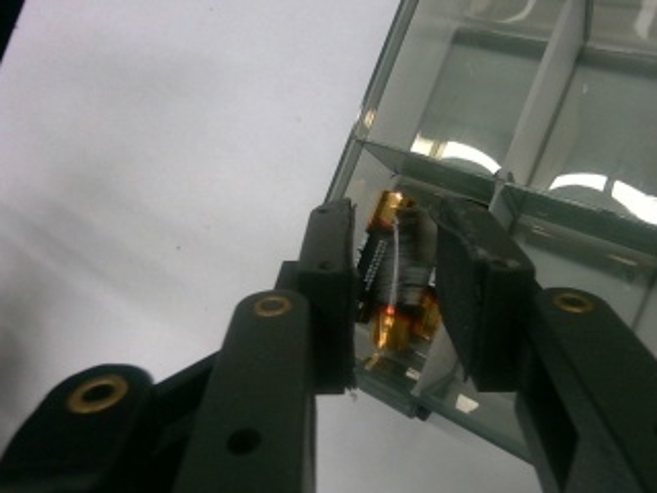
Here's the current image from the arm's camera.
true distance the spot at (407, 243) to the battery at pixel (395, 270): 10 mm.
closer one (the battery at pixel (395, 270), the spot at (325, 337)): The spot at (325, 337).
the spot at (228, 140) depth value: 218 mm.
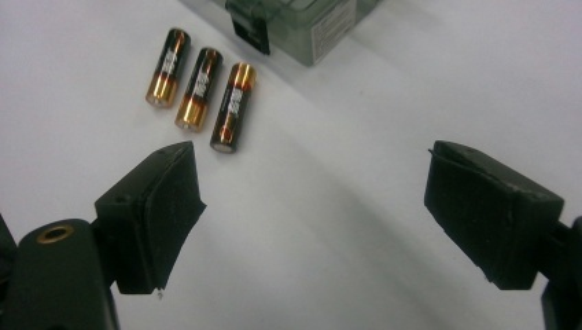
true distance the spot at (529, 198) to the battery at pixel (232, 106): 129 mm.
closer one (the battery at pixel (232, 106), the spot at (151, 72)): The battery at pixel (232, 106).
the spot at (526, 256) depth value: 67 mm.
